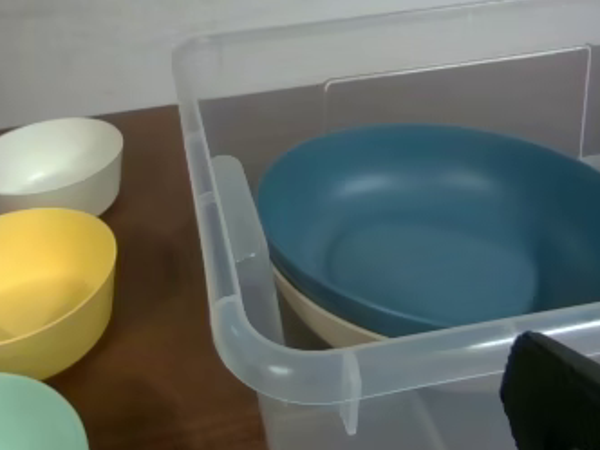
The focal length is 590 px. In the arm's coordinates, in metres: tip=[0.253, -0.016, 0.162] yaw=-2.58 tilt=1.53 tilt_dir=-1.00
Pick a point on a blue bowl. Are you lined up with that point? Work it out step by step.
Blue bowl: at (440, 225)
Spot straight below the gripper: below the image
Offset right in the image ≈ 0.116 m
Offset up in the image ≈ 0.234 m
Image right, in the arm's axes = (cos(yaw), sin(yaw)) = (cos(-2.58), sin(-2.58)) = (-0.846, -0.533)
Image up, in the arm's axes = (-sin(yaw), cos(yaw)) = (0.533, -0.846)
Move = offset right × image right + offset up × image up = 0.116 × (-0.846, -0.533) + 0.234 × (0.533, -0.846) = (0.027, -0.260) m
Goal = tip + move = (0.253, -0.016) + (0.027, -0.260) = (0.280, -0.276) m
Distance to move = √(0.027² + (-0.260)²) = 0.261 m
Lined up (within 0.02 m)? 0.261 ≥ 0.02, so no
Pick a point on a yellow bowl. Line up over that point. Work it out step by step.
Yellow bowl: at (6, 293)
Spot straight below the gripper: below the image
Offset right in the image ≈ -0.159 m
Offset up in the image ≈ 0.218 m
Image right, in the arm's axes = (cos(yaw), sin(yaw)) = (cos(-2.58), sin(-2.58)) = (-0.846, -0.533)
Image up, in the arm's axes = (-sin(yaw), cos(yaw)) = (0.533, -0.846)
Move = offset right × image right + offset up × image up = -0.159 × (-0.846, -0.533) + 0.218 × (0.533, -0.846) = (0.251, -0.100) m
Goal = tip + move = (0.253, -0.016) + (0.251, -0.100) = (0.504, -0.116) m
Distance to move = √(0.251² + (-0.100)²) = 0.270 m
Lined up already (within 0.02 m)? 0.270 ≥ 0.02, so no
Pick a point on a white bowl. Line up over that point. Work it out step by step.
White bowl: at (46, 165)
Spot straight below the gripper: below the image
Offset right in the image ≈ -0.173 m
Offset up in the image ≈ 0.367 m
Image right, in the arm's axes = (cos(yaw), sin(yaw)) = (cos(-2.58), sin(-2.58)) = (-0.846, -0.533)
Image up, in the arm's axes = (-sin(yaw), cos(yaw)) = (0.533, -0.846)
Move = offset right × image right + offset up × image up = -0.173 × (-0.846, -0.533) + 0.367 × (0.533, -0.846) = (0.342, -0.218) m
Goal = tip + move = (0.253, -0.016) + (0.342, -0.218) = (0.595, -0.234) m
Distance to move = √(0.342² + (-0.218)²) = 0.406 m
Lined up already (within 0.02 m)? 0.406 ≥ 0.02, so no
